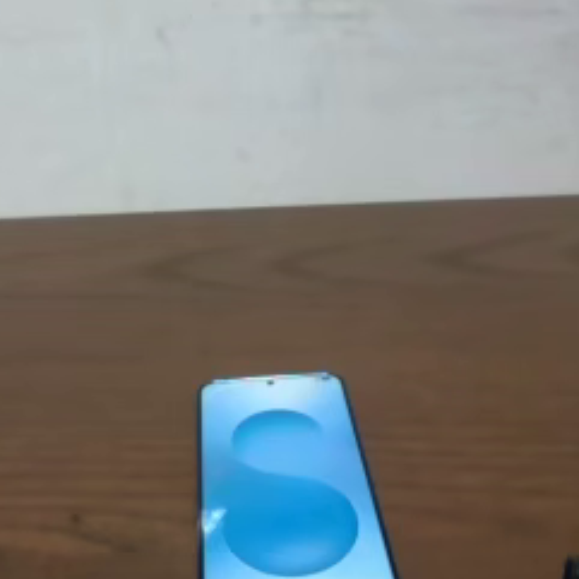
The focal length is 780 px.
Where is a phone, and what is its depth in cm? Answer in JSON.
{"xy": [296, 570], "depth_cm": 29.4}
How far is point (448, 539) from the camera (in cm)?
31.7
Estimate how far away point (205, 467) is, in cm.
34.6
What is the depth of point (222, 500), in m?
0.33
